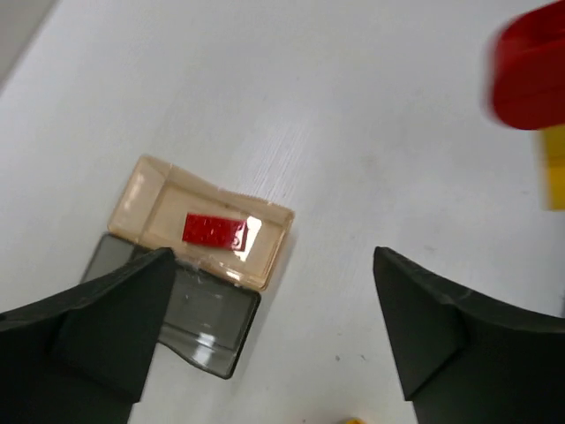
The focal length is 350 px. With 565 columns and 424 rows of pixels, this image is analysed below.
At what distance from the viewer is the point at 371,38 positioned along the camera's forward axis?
0.432 m

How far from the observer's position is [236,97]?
0.415m

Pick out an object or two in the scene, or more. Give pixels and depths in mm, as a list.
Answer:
- grey bin [205,322]: 366 mm
- tan bin [146,199]: 361 mm
- flat red lego [215,231]: 362 mm
- bins [222,316]: 368 mm

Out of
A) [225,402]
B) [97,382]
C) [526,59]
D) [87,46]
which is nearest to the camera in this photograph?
[97,382]

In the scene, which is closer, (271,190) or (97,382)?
(97,382)

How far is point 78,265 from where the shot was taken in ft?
1.234

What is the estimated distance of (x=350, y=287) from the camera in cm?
37.6

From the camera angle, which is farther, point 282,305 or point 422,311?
point 282,305

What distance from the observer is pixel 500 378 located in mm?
62

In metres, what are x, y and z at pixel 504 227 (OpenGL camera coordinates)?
(0.251, -0.012, -0.391)

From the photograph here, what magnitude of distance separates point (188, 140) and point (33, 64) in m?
0.216

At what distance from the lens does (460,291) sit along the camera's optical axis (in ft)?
0.306

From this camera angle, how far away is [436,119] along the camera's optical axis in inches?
16.28

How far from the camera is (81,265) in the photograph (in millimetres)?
376

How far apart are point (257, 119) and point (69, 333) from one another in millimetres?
361

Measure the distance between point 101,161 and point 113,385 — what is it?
1.179 feet

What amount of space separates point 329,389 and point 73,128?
41.3cm

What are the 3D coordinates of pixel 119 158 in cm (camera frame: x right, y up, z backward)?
(-19.2, 6.8, -39.9)
